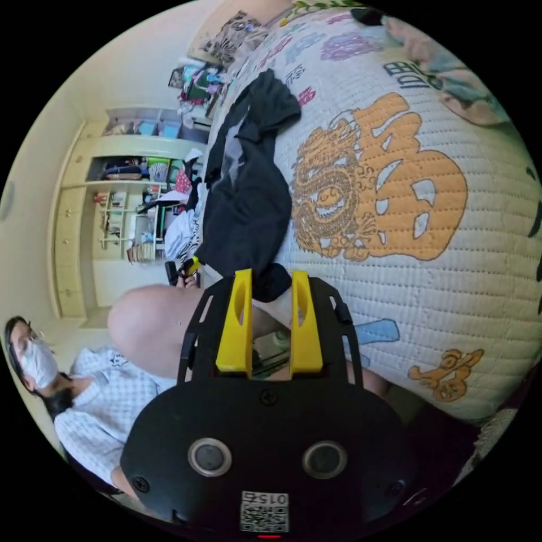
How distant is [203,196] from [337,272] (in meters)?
0.730

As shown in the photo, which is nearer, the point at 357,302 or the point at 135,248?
the point at 357,302

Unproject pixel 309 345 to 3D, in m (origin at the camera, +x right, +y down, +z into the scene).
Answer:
(0.018, 0.032, 0.067)

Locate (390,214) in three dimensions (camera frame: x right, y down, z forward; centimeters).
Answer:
(9.1, -4.5, 9.3)

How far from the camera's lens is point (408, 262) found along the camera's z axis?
0.280 ft

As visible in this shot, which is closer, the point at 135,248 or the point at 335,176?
the point at 335,176

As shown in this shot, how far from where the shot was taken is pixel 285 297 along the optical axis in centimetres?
20.5

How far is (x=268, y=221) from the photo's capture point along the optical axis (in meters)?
0.210

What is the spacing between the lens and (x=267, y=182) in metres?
0.209

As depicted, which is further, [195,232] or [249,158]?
[195,232]

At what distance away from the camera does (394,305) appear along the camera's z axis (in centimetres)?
9.3

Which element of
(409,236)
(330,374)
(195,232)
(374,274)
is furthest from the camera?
(195,232)

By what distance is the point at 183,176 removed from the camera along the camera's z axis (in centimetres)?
107.3

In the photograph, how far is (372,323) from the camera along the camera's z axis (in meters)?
0.107

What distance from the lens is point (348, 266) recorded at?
5.00 inches

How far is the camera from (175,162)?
5.995ft

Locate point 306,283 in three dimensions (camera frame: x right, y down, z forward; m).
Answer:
(0.025, 0.006, 0.102)

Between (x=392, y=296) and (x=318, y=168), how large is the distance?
5.68 inches

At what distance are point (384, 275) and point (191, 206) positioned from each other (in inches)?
34.35

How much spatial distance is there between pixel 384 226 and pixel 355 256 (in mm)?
34

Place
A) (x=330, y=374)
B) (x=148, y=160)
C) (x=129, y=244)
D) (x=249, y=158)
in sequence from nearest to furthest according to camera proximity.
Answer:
(x=330, y=374)
(x=249, y=158)
(x=148, y=160)
(x=129, y=244)

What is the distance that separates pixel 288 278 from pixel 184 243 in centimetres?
72.1
